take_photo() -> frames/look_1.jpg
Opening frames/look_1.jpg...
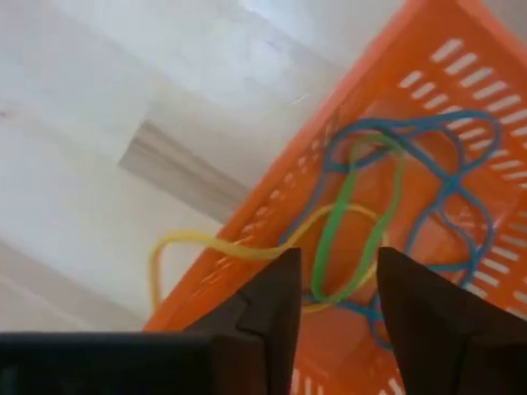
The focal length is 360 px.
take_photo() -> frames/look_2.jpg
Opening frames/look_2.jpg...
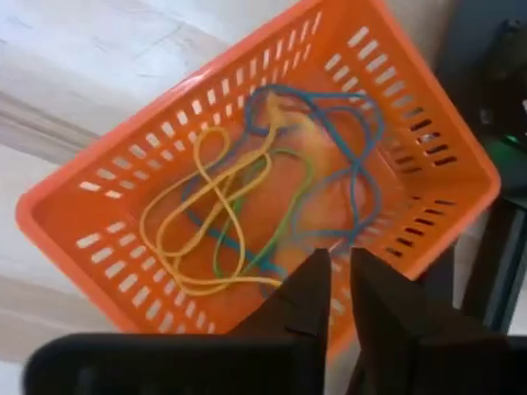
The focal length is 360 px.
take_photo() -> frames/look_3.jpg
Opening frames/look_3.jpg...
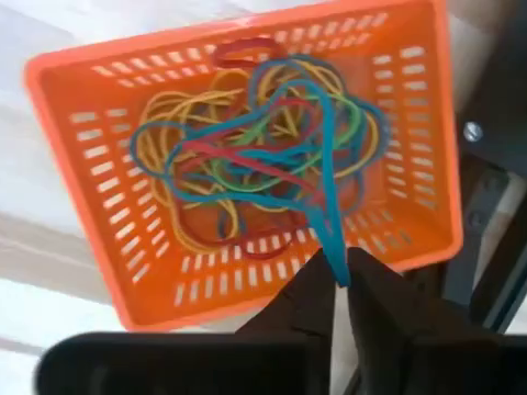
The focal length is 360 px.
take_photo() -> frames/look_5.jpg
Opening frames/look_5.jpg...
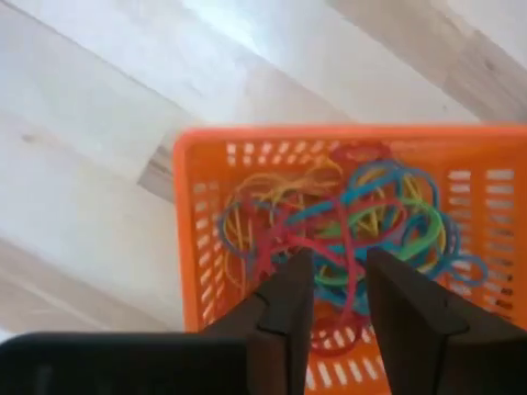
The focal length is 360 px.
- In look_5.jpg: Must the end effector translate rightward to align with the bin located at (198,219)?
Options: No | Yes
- No
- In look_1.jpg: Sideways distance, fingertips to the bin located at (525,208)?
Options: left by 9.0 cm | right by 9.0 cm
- right by 9.0 cm
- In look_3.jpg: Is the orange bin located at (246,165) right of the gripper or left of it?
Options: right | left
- left
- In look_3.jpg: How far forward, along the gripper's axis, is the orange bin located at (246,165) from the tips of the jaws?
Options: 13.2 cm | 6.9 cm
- 6.9 cm
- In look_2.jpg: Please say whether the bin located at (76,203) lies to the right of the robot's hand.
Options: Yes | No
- No
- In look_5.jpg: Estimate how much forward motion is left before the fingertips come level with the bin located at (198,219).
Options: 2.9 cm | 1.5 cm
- 2.9 cm
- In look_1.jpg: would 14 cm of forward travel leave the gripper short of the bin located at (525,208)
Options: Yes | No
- No
